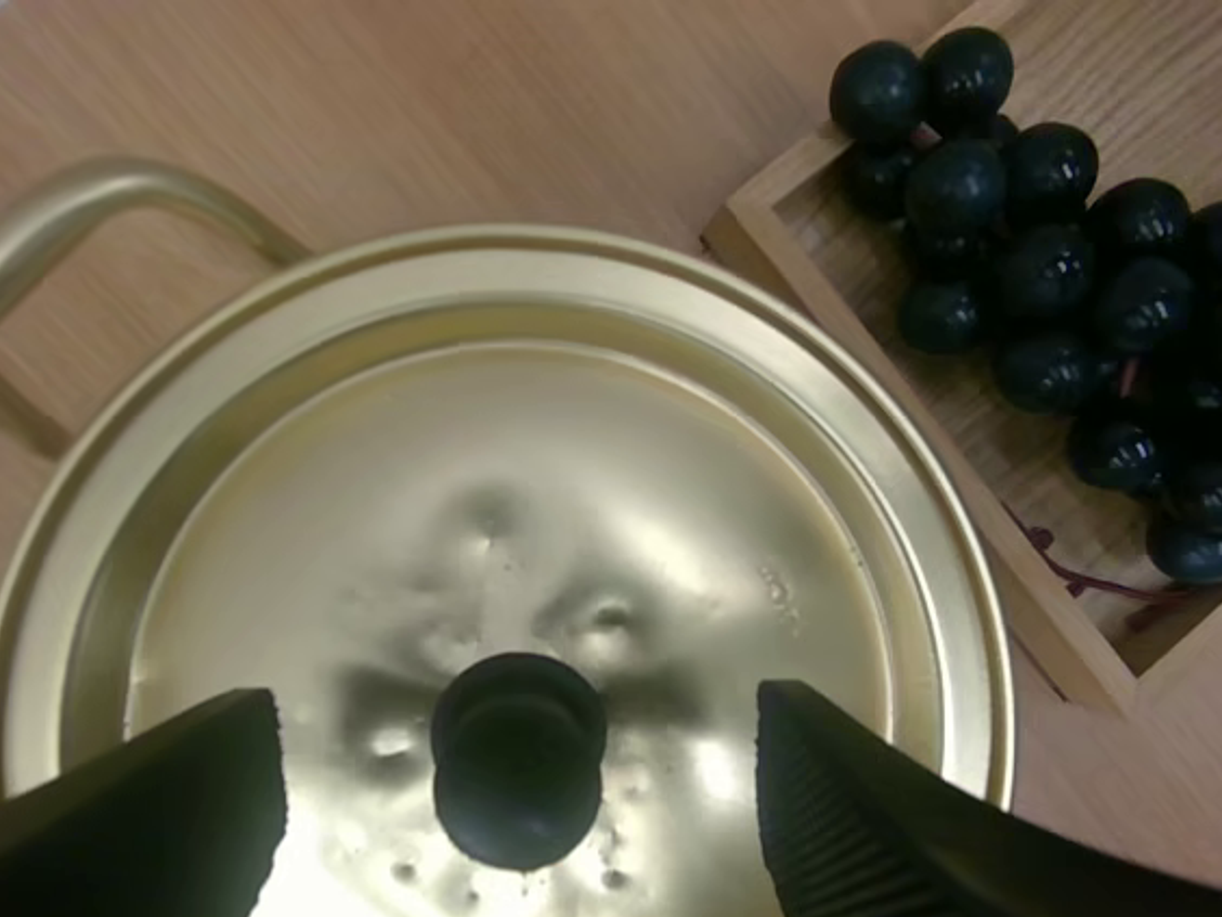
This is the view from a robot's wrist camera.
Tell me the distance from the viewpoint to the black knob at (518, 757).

11.3 cm

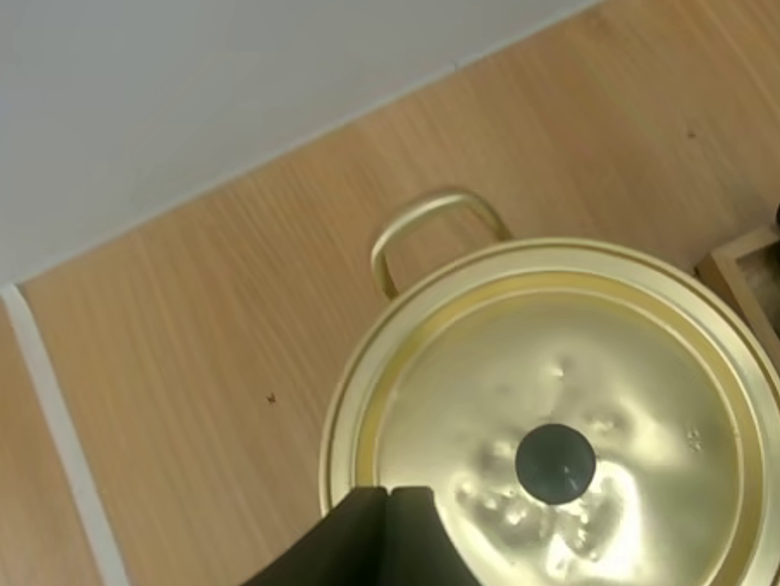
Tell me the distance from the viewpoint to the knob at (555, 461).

21.5 cm

